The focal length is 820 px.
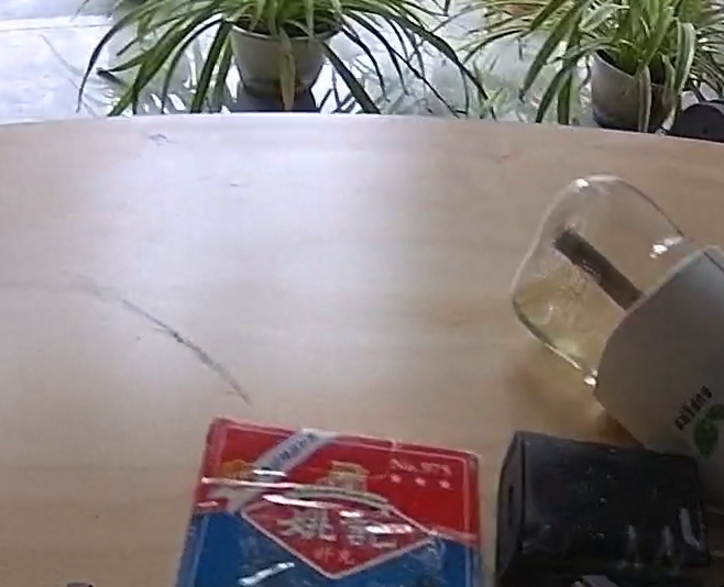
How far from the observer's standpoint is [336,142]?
30.0cm

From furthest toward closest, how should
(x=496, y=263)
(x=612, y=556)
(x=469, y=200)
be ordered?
(x=469, y=200) → (x=496, y=263) → (x=612, y=556)

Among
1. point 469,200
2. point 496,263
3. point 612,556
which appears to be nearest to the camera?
point 612,556

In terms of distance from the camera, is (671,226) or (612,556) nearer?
(612,556)

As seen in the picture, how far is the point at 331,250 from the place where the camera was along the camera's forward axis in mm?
249

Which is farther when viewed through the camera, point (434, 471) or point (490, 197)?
point (490, 197)

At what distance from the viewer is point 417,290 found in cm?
23.9

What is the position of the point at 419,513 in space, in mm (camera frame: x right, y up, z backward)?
(11, -42, -155)

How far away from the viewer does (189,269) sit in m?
0.234

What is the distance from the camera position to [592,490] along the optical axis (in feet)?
0.535

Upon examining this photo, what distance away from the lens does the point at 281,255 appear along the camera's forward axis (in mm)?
244

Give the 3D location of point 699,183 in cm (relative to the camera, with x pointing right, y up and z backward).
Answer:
(13.7, 4.8, -31.6)

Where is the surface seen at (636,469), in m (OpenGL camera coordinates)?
(0.060, -0.037, -0.169)

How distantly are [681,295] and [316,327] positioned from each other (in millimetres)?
96

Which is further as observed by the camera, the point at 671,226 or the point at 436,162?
the point at 436,162

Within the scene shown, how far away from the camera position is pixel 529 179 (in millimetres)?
296

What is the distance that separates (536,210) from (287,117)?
0.101m

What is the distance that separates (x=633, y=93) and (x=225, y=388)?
3.133 feet

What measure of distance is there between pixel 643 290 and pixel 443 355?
5.9 centimetres

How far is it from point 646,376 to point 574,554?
0.049 m

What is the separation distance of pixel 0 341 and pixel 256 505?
0.097 meters

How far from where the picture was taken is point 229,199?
264mm

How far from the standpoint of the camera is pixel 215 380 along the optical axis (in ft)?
0.664
